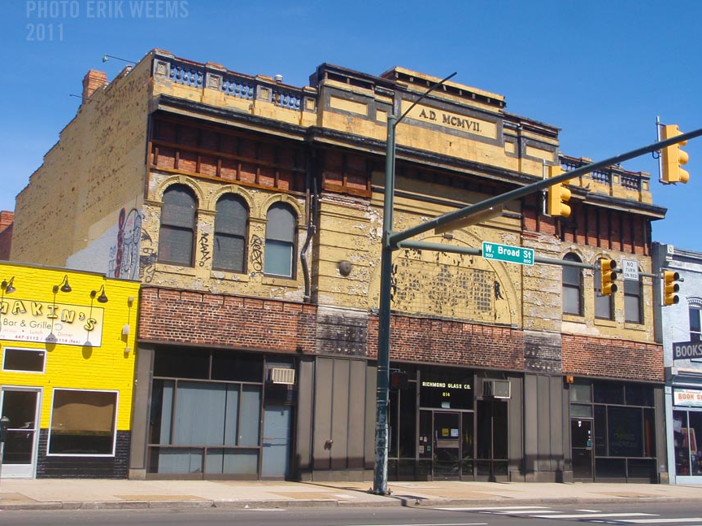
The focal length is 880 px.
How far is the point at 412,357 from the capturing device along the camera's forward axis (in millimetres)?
24709

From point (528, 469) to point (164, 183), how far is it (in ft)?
44.4

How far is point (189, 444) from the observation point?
2154 centimetres

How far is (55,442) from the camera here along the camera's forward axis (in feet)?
66.8

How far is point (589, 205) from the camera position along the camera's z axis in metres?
29.1

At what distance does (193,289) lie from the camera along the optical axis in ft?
71.5

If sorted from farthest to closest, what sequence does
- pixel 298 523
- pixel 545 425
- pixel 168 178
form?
pixel 545 425
pixel 168 178
pixel 298 523

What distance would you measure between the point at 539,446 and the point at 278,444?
8506 mm

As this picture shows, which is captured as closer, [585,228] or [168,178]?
[168,178]

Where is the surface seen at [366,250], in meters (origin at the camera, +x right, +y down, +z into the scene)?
(0.43, -0.34, 24.54)

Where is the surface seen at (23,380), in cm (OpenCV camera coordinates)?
(-747, 267, 2012)

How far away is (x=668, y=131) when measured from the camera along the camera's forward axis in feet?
46.4

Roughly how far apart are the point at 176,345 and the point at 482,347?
9327 mm

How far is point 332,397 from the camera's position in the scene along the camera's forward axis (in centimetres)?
2322

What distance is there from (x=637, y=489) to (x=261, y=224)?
533 inches

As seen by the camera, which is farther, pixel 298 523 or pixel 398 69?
pixel 398 69

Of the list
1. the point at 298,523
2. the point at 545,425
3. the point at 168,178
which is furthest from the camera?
the point at 545,425

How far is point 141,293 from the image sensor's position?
69.8ft

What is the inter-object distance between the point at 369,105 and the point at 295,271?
540 cm

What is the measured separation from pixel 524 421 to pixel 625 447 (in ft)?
15.0

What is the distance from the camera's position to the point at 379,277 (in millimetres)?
24837

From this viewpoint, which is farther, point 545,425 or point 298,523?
point 545,425

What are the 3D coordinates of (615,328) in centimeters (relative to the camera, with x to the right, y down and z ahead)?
(879, 219, 2909)
